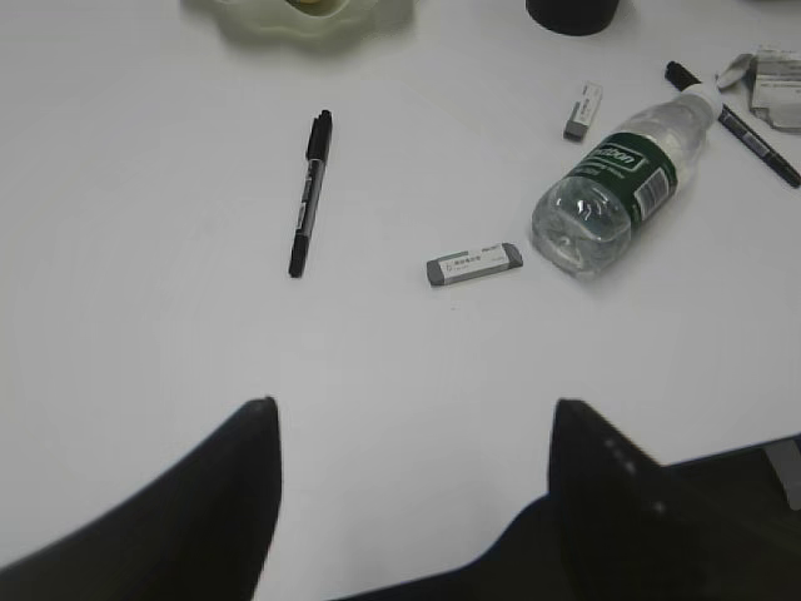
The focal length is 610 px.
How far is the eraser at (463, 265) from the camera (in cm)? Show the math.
True span: about 6.1 cm
Edge pixels: (429, 274), (518, 252)
Span in the image = sqrt((518 - 429)^2 + (274 - 252)^2) = 92 px
Distance = focal length * true span / span in the image = 610 * 6.1 / 92 = 40.4 cm
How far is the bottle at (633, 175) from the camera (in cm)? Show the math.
True span: about 5.3 cm
Edge pixels: (601, 143), (662, 204)
Span in the image = sqrt((662 - 601)^2 + (204 - 143)^2) = 86 px
Distance = focal length * true span / span in the image = 610 * 5.3 / 86 = 37.6 cm
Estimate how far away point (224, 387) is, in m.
0.347
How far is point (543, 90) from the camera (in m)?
0.493
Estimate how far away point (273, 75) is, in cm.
48.3
